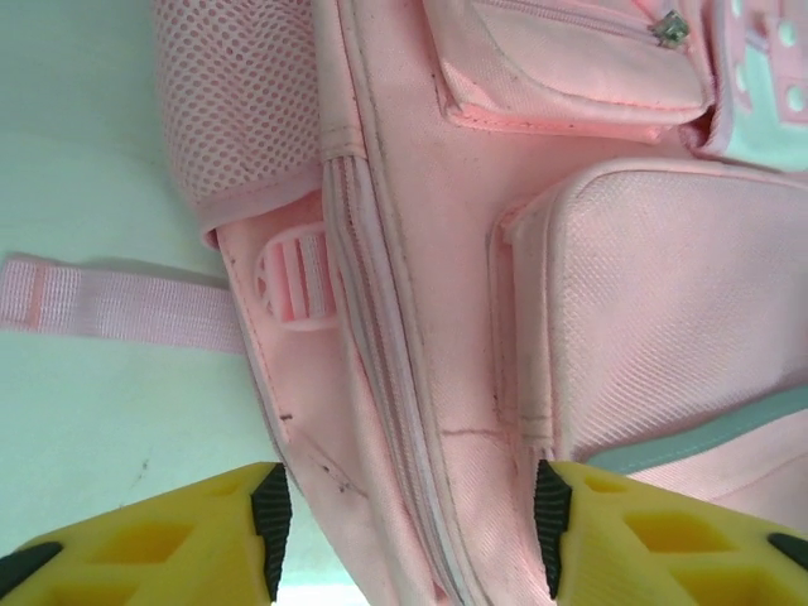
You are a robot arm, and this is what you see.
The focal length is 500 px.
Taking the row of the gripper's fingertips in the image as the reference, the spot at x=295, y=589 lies below it.
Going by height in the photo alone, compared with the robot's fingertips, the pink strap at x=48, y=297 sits higher.
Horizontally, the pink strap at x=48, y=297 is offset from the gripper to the left.
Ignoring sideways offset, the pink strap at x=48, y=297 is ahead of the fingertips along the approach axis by 4 in.
